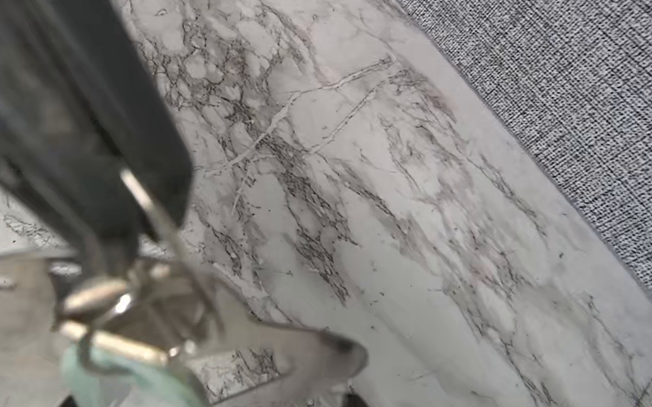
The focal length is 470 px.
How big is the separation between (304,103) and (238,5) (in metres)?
0.15

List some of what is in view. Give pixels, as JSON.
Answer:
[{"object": "keyring", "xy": [107, 299]}, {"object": "tag", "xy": [140, 405]}, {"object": "pale key", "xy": [290, 361]}]

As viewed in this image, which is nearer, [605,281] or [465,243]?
[465,243]

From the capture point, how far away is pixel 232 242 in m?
0.38

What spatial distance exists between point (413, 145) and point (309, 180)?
141 millimetres

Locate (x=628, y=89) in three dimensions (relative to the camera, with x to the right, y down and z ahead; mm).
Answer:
(303, -116, 562)

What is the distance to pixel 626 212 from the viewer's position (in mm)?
595

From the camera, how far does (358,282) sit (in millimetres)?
418

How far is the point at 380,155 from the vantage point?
0.50 metres

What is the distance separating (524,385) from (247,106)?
327 mm

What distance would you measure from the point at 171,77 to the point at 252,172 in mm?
125

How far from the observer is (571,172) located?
0.62 m

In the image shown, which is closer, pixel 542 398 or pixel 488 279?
pixel 542 398

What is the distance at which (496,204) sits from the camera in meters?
0.54

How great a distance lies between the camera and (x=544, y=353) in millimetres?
470

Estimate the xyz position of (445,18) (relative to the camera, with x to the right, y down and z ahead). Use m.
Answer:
(0.156, -0.240, 0.671)

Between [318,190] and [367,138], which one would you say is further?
[367,138]

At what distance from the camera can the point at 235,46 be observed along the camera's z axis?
1.623ft
